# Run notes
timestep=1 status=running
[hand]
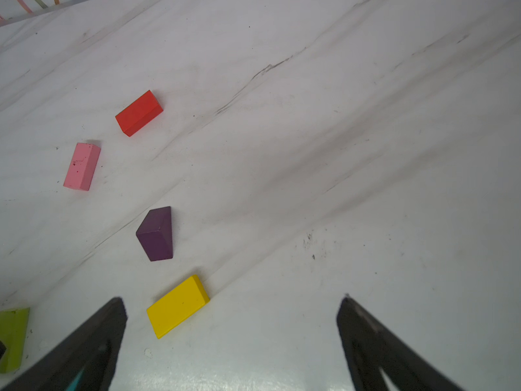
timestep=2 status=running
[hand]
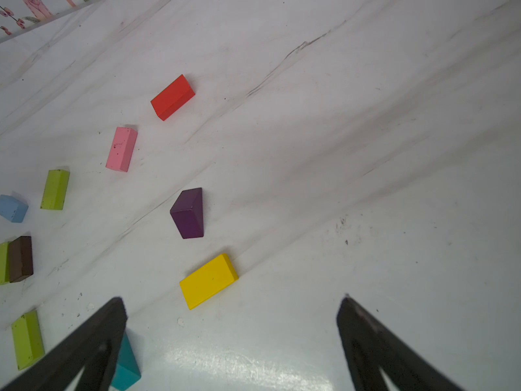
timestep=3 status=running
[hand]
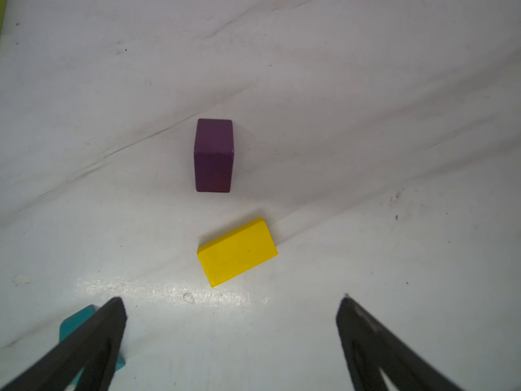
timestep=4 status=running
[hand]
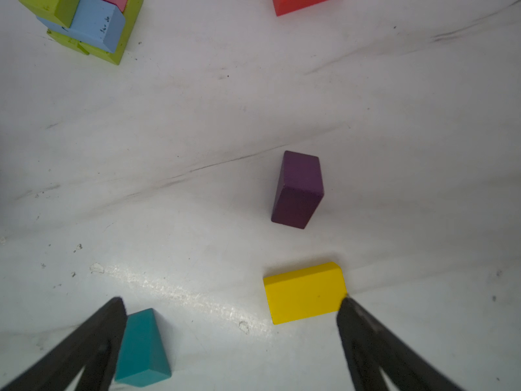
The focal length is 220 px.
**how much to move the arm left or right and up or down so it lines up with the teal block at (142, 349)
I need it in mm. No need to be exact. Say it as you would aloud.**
sixty-seven millimetres left, ninety-seven millimetres down

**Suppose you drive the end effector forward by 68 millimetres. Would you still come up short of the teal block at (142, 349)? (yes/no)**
no

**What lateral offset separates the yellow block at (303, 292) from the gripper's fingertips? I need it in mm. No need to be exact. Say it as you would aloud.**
fifty-eight millimetres right

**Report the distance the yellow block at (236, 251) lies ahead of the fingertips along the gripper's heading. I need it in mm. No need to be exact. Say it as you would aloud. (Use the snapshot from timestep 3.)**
seventy-four millimetres

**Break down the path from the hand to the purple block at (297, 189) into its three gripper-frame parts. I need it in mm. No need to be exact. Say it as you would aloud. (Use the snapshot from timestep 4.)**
fifty millimetres right, fifteen millimetres up, seventy-six millimetres forward

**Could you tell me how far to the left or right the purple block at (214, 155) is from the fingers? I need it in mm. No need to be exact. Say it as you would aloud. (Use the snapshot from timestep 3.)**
ten millimetres left

